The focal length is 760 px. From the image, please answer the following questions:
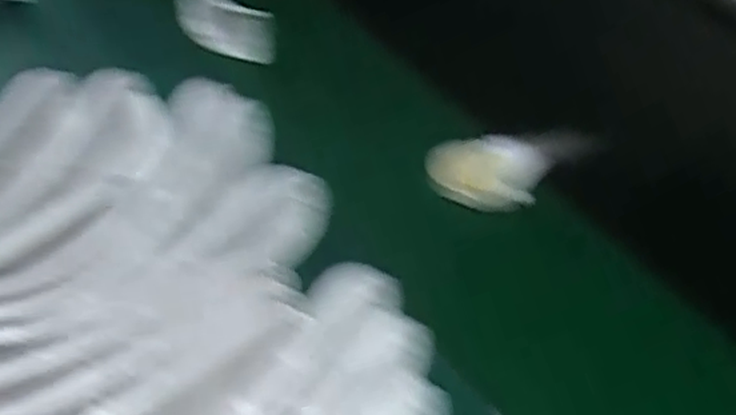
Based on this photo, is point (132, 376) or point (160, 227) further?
point (160, 227)

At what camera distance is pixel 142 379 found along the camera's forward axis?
303 millimetres

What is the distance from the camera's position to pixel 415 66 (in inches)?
26.92

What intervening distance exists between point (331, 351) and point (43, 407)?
0.120 metres

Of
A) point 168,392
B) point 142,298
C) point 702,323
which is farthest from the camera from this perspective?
point 702,323

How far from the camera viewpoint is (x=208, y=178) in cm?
38.6

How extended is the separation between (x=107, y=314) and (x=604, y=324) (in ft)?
0.941

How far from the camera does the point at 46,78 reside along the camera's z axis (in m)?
0.449

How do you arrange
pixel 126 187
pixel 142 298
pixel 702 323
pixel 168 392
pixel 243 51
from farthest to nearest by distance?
pixel 243 51
pixel 702 323
pixel 126 187
pixel 142 298
pixel 168 392

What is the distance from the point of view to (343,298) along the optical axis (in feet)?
1.127

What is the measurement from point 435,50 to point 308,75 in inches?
6.00

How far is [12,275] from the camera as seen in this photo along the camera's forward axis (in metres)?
0.341

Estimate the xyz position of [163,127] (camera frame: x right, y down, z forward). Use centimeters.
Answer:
(-11.7, -4.6, 42.3)

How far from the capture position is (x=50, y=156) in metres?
0.405

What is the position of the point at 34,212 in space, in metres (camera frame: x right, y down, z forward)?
(-0.170, 0.003, 0.370)

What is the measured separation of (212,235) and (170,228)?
0.022 m

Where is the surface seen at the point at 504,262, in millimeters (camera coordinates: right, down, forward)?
(79, 32, 451)

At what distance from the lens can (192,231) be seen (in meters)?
0.361

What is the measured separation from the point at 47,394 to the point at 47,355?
20 mm

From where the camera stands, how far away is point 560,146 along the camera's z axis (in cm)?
49.0

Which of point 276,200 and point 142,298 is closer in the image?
point 142,298

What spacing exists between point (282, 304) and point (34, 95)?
224mm

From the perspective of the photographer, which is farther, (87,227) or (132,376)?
(87,227)
